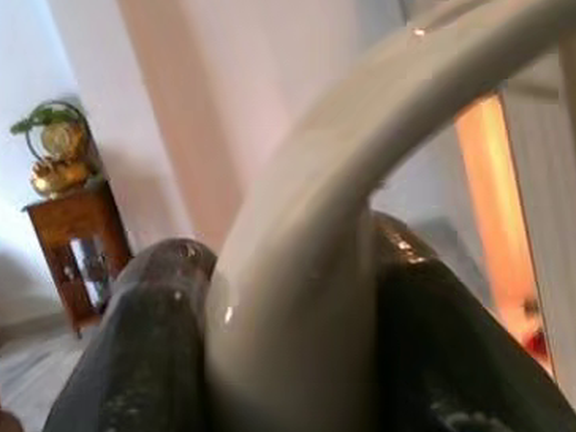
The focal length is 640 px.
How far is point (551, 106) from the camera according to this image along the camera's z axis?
0.97m

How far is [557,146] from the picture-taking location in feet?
3.19

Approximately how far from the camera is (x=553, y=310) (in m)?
1.27

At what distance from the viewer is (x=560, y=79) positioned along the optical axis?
0.90 metres

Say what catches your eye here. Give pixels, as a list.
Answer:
- dustpan handle (394,114)

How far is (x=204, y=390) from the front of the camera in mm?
64

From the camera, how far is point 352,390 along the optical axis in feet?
0.21

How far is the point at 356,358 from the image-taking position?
65 mm
